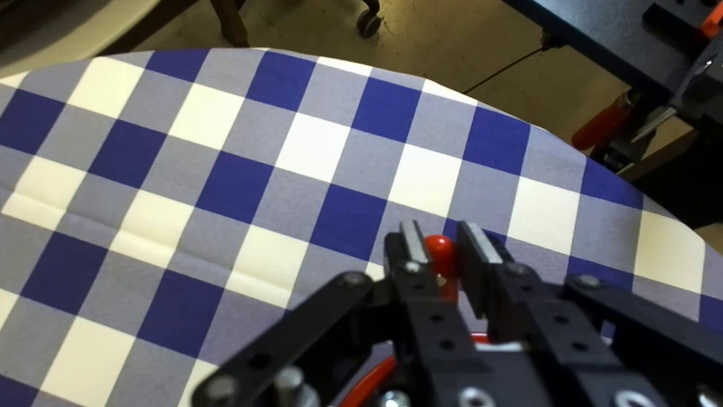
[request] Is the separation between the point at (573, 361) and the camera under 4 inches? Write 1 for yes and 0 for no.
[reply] 1
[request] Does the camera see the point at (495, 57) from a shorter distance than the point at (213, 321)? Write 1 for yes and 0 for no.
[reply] 0
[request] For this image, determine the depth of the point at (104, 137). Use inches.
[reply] Around 11.6 inches.
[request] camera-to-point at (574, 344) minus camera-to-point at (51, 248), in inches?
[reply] Looks like -7.1 inches.
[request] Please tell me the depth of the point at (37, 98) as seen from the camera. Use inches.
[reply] I'd say 12.0 inches.
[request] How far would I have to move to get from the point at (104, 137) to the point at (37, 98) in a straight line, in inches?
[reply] roughly 2.5 inches
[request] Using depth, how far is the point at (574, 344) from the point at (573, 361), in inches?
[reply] I get 0.3 inches.
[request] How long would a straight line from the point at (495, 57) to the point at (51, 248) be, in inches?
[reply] Best guess: 45.8 inches.
